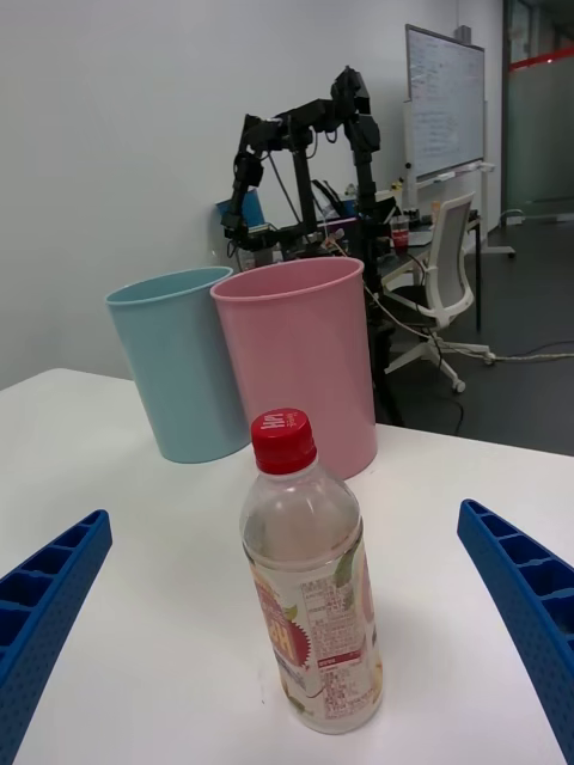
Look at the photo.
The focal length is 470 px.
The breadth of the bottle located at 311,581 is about 6 cm.
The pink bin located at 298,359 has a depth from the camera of 45 cm.
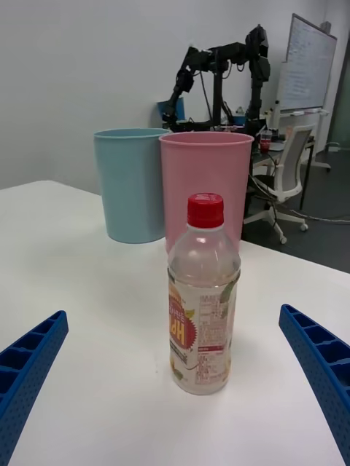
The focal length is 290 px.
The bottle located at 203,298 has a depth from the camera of 25 cm.
